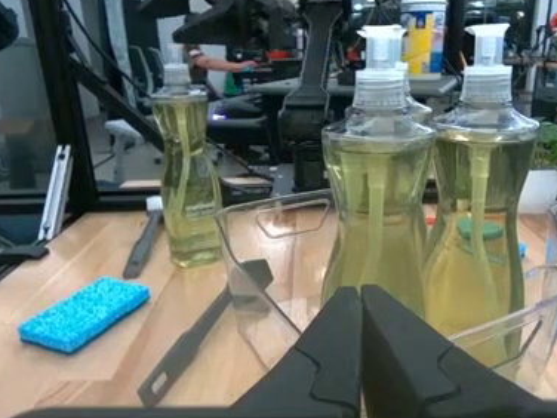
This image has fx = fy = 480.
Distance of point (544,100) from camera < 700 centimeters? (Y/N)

Y.

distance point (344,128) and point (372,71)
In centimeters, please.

3.2 centimeters.

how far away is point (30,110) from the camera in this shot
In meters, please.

1.936 meters.

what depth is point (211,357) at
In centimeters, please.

39.9 centimeters.

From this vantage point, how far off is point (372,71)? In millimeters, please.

249 millimeters.

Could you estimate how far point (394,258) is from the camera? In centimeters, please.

26.8 centimeters.

